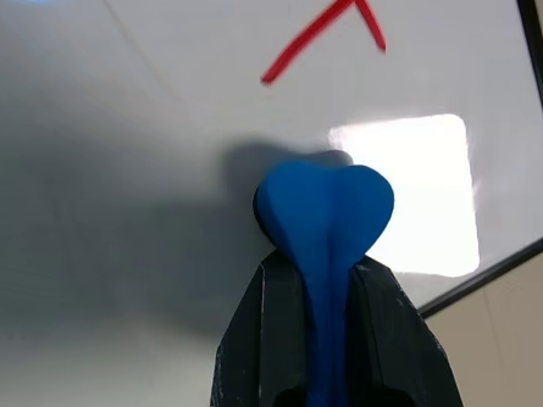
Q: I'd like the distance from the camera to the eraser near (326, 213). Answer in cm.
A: 11.2
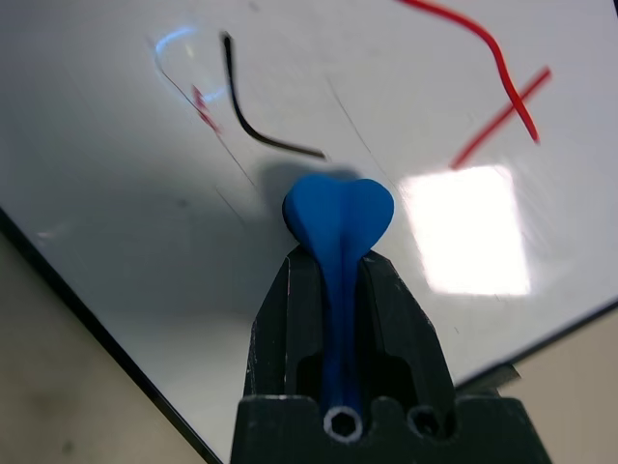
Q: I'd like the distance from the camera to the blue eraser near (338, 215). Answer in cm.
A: 11.1
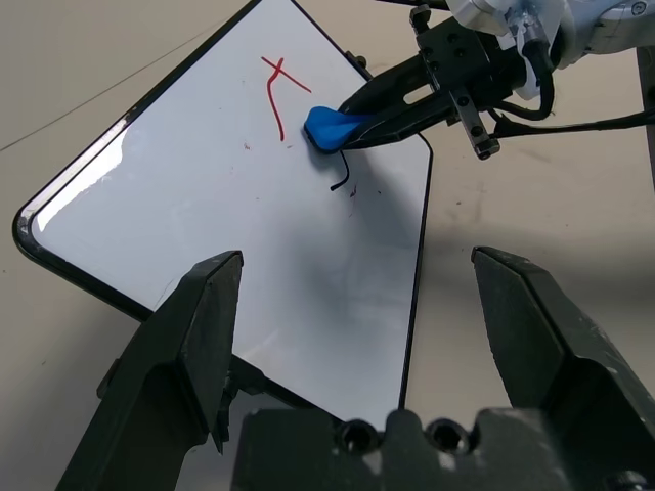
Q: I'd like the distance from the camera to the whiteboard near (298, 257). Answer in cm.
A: 22.0
